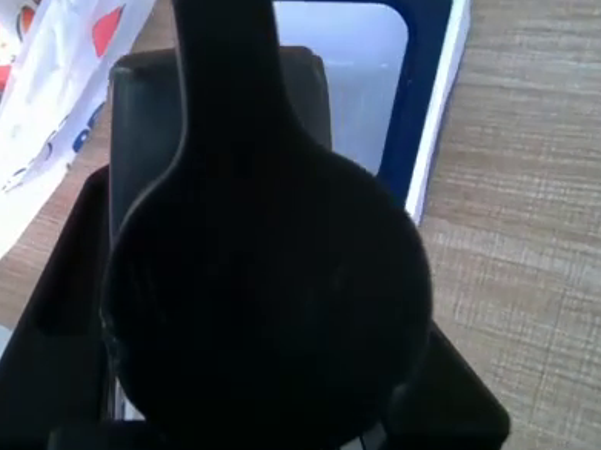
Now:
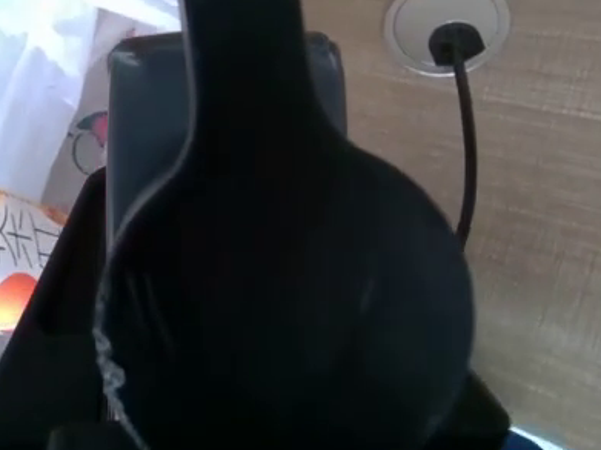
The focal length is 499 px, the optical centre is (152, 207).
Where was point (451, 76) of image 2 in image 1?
out of view
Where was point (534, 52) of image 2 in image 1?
out of view
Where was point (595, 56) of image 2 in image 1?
out of view
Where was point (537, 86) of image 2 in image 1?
out of view
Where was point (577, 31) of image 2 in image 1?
out of view
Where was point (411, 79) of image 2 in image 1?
out of view
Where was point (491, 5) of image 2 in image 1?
out of view
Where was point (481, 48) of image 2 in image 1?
out of view
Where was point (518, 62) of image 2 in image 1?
out of view
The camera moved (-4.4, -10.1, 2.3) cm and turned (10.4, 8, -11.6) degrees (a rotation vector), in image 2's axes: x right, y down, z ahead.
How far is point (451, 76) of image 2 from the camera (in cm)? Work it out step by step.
Same point in image 1: out of view, so can't triangulate
Depth ≈ 25.5 cm
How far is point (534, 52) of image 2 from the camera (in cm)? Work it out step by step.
Same point in image 1: out of view, so can't triangulate
Depth ≈ 24.5 cm
